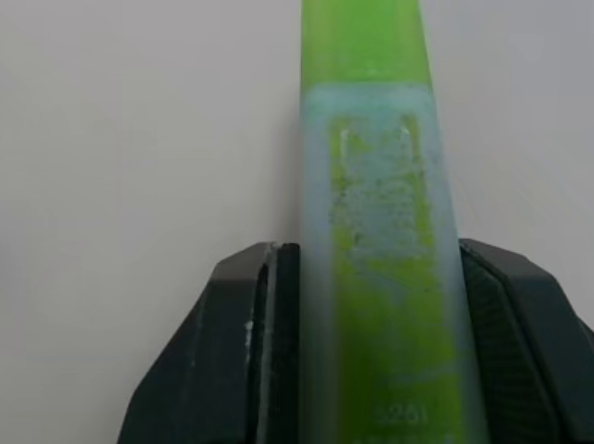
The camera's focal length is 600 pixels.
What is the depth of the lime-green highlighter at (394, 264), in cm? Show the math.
True size ≈ 2.2 cm
Endpoints: (301, 266), (459, 264)
Apparent size = √((459 − 301)² + (266 − 264)²) = 158 px
Depth = focal length × true size ÷ apparent size = 600 × 2.2 ÷ 158 = 8.4 cm
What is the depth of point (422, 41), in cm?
11.0
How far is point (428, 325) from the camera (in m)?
0.08
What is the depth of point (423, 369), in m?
0.07
